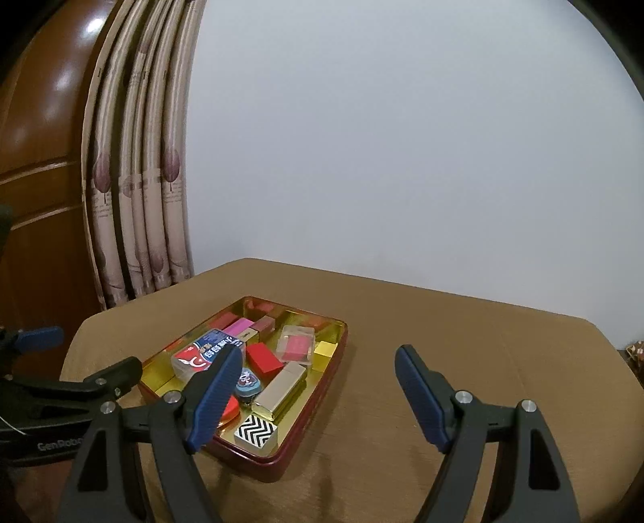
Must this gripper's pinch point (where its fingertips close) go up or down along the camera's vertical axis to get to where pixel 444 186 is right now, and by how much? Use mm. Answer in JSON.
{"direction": "up", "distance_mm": 253}

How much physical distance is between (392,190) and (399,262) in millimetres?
188

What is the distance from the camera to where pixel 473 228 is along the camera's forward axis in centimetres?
52.7

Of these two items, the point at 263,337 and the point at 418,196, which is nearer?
the point at 263,337

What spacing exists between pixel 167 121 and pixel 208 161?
0.864 ft

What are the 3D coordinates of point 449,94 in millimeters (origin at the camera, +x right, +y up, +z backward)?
(333, 449, -427)

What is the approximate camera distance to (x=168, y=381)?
27.1 centimetres

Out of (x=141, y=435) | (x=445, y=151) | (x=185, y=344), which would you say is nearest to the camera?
(x=141, y=435)

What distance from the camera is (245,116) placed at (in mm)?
644

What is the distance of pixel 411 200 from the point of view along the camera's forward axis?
1.858ft

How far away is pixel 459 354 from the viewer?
1.203 ft

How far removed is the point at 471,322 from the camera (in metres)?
0.463

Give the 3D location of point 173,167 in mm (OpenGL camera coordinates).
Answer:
(-532, 397, -741)

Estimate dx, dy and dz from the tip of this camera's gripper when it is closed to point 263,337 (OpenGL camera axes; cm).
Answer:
(-8.9, -6.8, -26.1)

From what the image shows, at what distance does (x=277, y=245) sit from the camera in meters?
0.740

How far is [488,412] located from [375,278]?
62.5 cm

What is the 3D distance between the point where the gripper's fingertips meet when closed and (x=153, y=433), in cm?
9.4

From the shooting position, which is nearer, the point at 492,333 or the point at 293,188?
the point at 492,333

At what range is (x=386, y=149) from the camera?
542 millimetres

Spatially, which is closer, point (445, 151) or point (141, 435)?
point (141, 435)

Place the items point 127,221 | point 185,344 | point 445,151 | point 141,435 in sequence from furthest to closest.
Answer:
1. point 127,221
2. point 445,151
3. point 185,344
4. point 141,435

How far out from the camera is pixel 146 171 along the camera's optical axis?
2.173 feet

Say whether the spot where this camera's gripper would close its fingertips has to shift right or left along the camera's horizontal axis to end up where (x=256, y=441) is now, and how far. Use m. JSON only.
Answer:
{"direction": "left", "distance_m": 0.054}

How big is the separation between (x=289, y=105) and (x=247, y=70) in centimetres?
24.4

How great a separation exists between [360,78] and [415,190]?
34.2 centimetres

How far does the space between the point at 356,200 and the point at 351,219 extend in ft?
0.175

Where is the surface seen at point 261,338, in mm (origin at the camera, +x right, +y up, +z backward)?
(-90, -106, -385)
